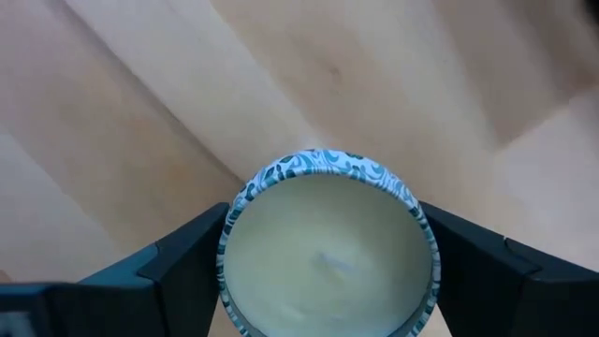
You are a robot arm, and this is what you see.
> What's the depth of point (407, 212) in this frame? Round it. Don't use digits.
Eight centimetres
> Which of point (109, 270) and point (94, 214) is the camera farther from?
Point (94, 214)
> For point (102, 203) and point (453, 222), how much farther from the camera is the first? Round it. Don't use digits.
Three centimetres
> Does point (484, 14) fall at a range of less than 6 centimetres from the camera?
No
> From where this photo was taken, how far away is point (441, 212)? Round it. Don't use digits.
Ten centimetres
